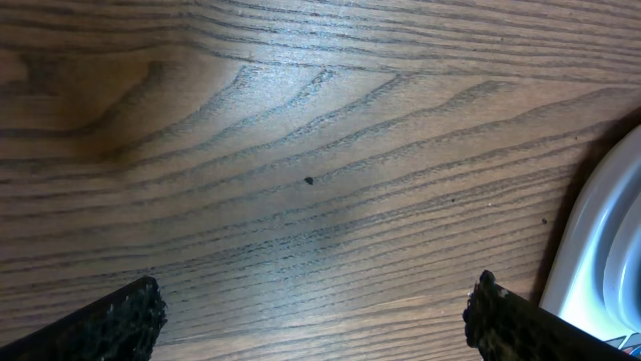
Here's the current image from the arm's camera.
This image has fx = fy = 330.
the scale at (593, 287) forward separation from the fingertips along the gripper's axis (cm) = 7.6
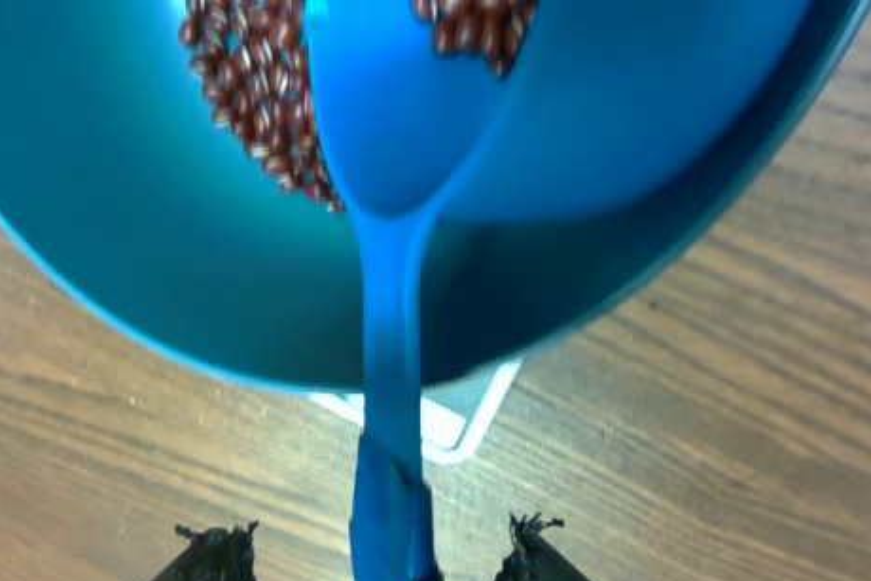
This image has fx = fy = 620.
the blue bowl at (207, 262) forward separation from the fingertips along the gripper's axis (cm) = 7.2
